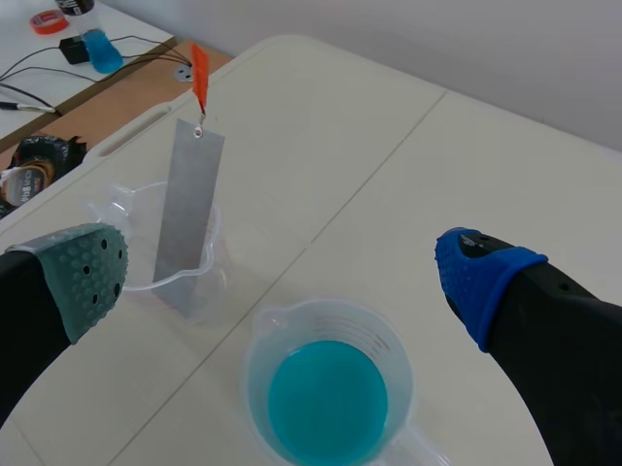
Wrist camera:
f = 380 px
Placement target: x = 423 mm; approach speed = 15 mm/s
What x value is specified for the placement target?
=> The specified x value is 423 mm.
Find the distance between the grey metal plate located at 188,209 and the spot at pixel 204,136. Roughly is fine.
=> About 0.06 meters.
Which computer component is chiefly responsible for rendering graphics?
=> The graphics processing unit
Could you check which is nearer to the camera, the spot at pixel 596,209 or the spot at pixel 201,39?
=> The spot at pixel 596,209 is the nearer one.
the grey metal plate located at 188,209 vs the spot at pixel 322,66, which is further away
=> The spot at pixel 322,66 is deeper.
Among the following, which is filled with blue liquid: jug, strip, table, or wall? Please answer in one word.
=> Jug
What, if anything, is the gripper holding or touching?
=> Nothing at all
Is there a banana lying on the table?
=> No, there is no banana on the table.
